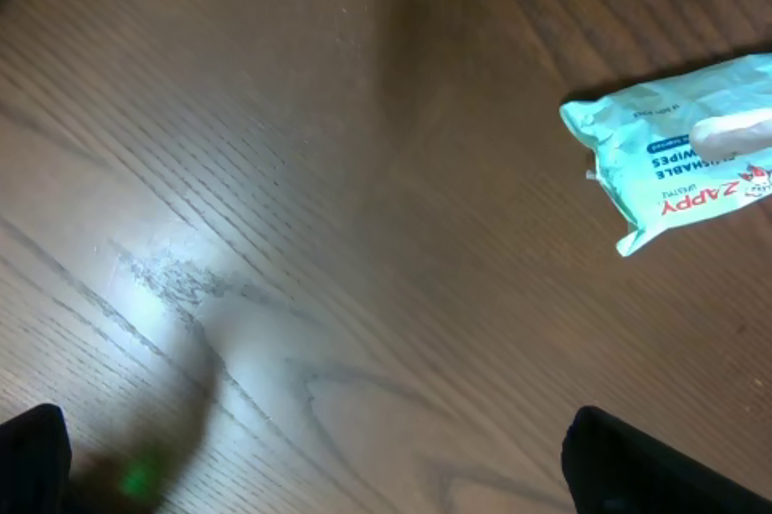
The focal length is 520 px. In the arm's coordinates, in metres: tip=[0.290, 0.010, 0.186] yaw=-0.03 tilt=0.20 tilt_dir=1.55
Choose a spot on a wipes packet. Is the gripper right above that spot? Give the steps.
Wipes packet: at (703, 138)
Where the gripper would land: (313, 221)
Offset right in the image ≈ 0.181 m
Offset up in the image ≈ 0.049 m
Image right, in the arm's axes = (cos(yaw), sin(yaw)) = (cos(-0.03), sin(-0.03)) = (1.000, -0.030)
Image up, in the arm's axes = (-sin(yaw), cos(yaw)) = (0.030, 1.000)
Move = offset right × image right + offset up × image up = 0.181 × (1.000, -0.030) + 0.049 × (0.030, 1.000) = (0.182, 0.044) m
Target = tip + move = (0.290, 0.010) + (0.182, 0.044) = (0.472, 0.054) m
Length of the move = √(0.182² + 0.044²) = 0.187 m
Lined up (within 0.02 m)? 0.187 ≥ 0.02, so no
